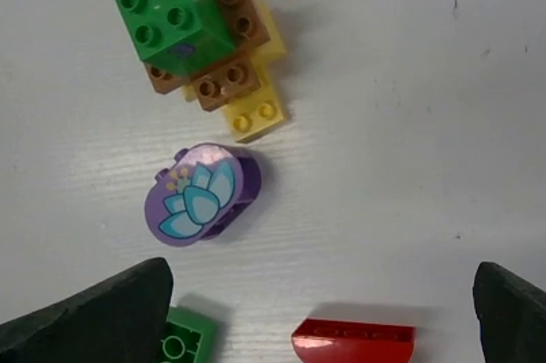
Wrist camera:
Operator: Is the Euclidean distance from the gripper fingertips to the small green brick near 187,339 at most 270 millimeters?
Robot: yes
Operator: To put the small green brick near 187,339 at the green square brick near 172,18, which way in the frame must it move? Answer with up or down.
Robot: up
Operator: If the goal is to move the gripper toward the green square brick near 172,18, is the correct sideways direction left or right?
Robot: left
